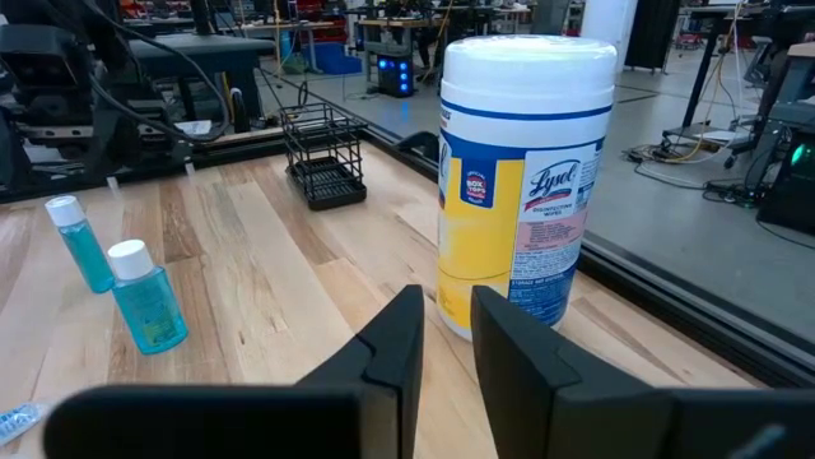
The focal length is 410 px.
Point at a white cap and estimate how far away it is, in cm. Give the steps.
Pixel: (131, 262)
Edges: (122, 242), (138, 277)
Size in pixels = √((138 - 122)² + (277 - 242)²) = 38 px
Physical size ≈ 2.7 cm
Depth = focal length × physical size / size in pixels = 410 × 2.7 / 38 = 29.1 cm
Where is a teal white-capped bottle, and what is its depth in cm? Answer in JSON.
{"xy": [143, 288], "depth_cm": 29.3}
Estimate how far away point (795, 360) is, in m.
0.282
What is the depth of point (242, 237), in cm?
47.6
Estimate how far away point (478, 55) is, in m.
0.226
